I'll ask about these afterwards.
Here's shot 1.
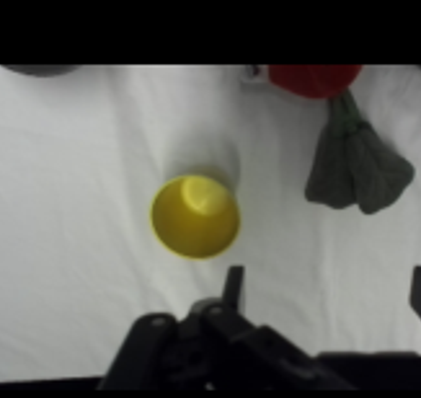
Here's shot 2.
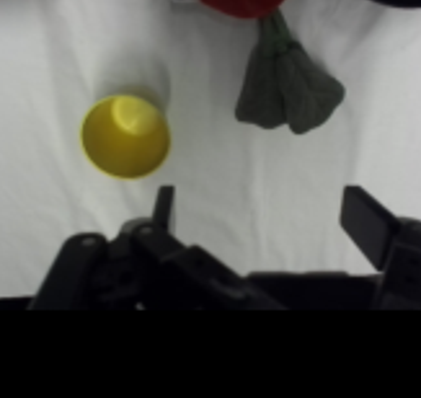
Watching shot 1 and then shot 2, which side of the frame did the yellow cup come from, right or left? right
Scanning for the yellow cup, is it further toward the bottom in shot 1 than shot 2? yes
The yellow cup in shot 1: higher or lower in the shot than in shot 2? lower
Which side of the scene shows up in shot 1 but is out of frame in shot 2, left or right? left
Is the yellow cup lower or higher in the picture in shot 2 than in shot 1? higher
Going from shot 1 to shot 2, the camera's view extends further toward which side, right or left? right
